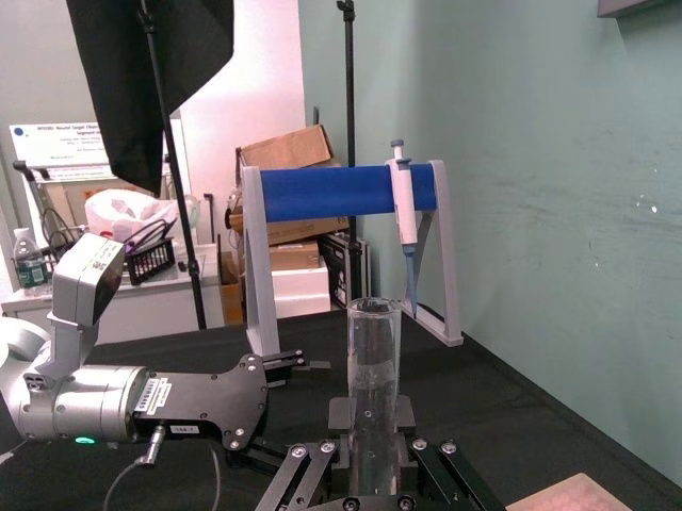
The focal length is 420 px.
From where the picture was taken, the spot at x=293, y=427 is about 0.476m away.
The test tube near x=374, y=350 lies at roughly 0.141m from the camera.
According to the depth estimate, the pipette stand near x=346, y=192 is 0.583m from the camera.
